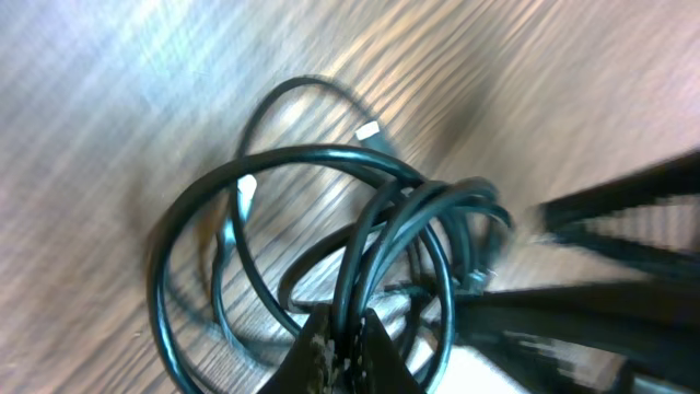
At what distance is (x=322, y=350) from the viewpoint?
0.071 metres

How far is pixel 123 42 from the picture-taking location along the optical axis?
14.7 cm

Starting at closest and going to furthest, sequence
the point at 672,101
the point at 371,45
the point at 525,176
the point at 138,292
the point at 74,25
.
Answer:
the point at 74,25 → the point at 138,292 → the point at 371,45 → the point at 525,176 → the point at 672,101

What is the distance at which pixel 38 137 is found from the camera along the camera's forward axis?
0.141m

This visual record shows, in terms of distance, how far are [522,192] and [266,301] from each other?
181 millimetres

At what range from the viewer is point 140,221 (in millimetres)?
159

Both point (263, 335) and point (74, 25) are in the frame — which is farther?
point (263, 335)

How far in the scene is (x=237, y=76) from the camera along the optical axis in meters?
0.165

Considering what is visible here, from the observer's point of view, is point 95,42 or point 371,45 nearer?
point 95,42

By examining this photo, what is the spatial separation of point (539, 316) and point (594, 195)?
0.085 metres

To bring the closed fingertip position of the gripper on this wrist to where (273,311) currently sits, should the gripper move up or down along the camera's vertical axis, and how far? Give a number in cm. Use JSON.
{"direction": "down", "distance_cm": 2.4}

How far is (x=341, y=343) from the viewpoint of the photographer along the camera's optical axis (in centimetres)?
8.4

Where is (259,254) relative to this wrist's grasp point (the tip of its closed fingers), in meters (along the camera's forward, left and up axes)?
(0.087, 0.046, 0.005)

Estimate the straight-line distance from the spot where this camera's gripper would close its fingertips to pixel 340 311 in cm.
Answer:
1.2

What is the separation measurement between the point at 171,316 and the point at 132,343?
0.065ft

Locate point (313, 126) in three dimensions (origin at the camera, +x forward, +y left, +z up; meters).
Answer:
(0.182, 0.019, 0.036)

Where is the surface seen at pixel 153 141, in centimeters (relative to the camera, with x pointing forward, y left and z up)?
(15.6, 8.7, 2.5)

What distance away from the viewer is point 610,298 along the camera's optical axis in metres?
0.082

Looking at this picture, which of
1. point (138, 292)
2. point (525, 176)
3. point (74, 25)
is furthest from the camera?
point (525, 176)

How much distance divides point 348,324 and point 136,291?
12.6 cm

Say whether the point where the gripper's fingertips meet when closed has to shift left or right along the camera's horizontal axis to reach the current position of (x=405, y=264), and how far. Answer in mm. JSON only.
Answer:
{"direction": "right", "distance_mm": 32}

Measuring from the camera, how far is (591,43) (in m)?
0.246

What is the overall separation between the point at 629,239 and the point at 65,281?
248 mm

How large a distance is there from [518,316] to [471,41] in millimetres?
166

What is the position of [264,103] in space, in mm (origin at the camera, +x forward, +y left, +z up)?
(171, 42, 45)

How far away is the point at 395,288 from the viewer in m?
0.199

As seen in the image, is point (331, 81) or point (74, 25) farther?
point (331, 81)
